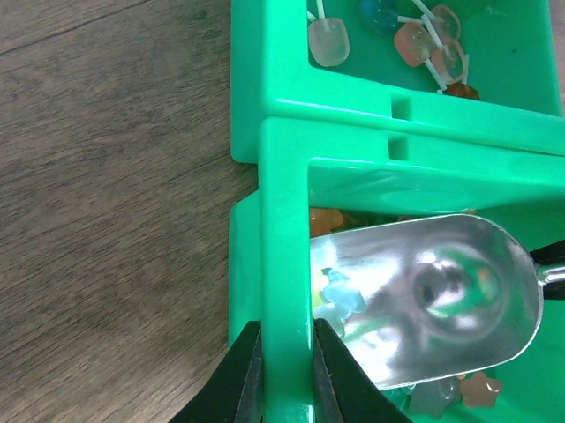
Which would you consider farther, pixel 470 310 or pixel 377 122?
pixel 470 310

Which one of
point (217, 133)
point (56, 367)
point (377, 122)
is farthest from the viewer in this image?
point (217, 133)

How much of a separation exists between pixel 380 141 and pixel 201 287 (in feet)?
0.300

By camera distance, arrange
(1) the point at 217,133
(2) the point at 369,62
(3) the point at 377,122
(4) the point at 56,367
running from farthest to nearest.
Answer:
1. (2) the point at 369,62
2. (1) the point at 217,133
3. (4) the point at 56,367
4. (3) the point at 377,122

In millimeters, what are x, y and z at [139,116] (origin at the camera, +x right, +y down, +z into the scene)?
(-59, -40, 139)

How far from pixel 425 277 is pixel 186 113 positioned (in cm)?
12.0

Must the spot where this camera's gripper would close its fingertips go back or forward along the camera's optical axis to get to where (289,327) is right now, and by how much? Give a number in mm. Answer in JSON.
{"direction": "back", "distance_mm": 18}

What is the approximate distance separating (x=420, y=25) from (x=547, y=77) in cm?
6.8

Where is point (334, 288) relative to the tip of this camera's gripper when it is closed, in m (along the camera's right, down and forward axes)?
(0.017, -0.007, 0.034)

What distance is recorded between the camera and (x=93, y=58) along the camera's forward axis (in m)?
0.135

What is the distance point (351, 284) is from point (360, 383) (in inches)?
2.88

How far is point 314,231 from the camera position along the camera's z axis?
0.142m

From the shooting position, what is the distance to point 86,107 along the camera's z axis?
5.20 inches

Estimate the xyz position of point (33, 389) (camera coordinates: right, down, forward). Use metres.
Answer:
(-0.086, 0.059, 0.116)

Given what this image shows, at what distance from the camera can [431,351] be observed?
0.432 feet

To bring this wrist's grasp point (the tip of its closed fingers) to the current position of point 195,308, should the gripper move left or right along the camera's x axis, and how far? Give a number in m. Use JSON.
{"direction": "left", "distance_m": 0.037}

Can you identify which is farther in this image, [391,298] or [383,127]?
[391,298]

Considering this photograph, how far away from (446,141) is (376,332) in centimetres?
7.4

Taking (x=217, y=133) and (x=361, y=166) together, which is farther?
(x=217, y=133)

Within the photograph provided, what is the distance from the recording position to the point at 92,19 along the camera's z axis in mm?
136

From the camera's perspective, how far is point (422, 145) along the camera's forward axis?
3.81 inches

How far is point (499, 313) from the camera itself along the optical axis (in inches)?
5.35

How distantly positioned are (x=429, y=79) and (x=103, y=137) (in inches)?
6.68

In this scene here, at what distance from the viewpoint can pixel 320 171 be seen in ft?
0.301

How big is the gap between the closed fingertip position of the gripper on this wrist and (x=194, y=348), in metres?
0.059

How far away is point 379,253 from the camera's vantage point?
0.135m

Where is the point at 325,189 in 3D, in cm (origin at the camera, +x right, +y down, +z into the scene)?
(1.3, -0.8, 11.6)
